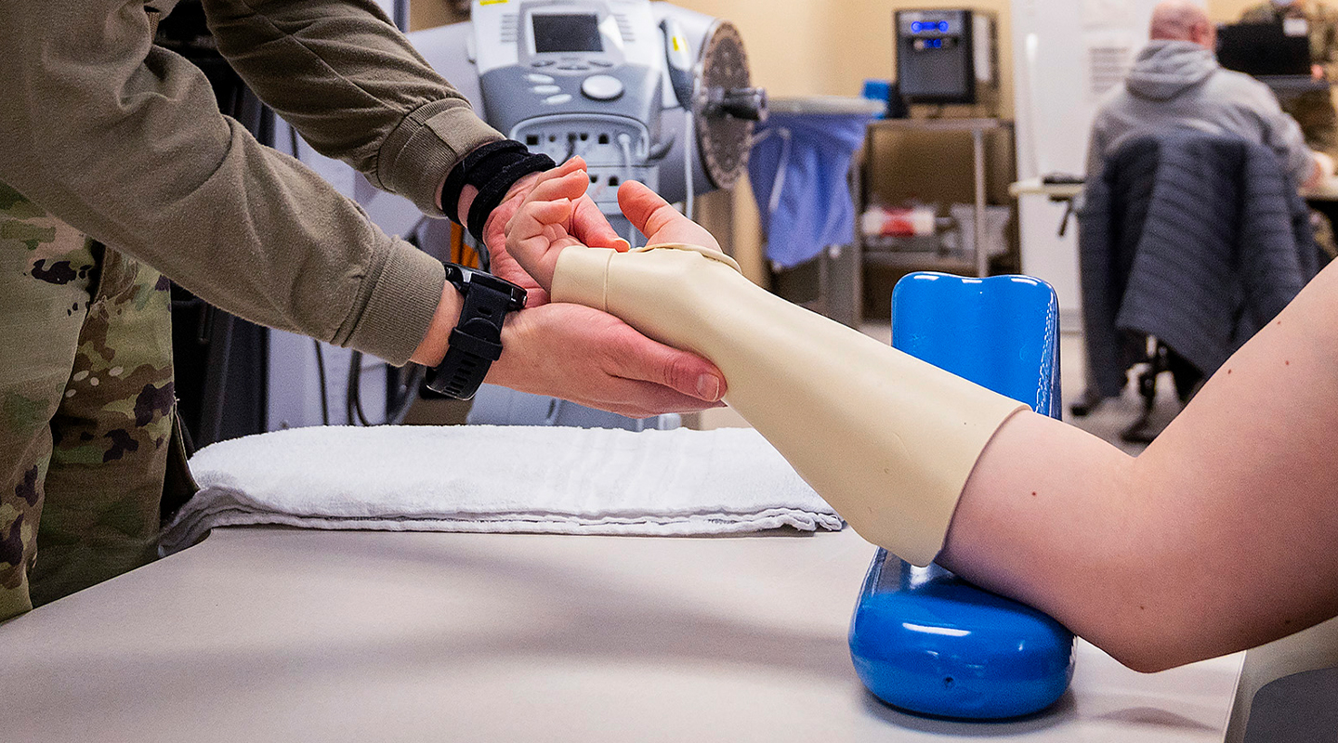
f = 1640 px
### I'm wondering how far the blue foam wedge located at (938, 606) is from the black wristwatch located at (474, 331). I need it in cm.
34.1 centimeters

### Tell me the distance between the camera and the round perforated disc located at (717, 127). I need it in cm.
188.1 centimeters

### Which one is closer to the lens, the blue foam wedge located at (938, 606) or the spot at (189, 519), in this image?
the blue foam wedge located at (938, 606)

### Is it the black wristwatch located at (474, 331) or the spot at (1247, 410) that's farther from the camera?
the black wristwatch located at (474, 331)

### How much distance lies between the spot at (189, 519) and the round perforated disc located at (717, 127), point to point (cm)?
87.0 centimeters

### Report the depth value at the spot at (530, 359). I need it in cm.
105.2 centimeters

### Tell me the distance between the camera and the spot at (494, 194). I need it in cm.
120.8 centimeters

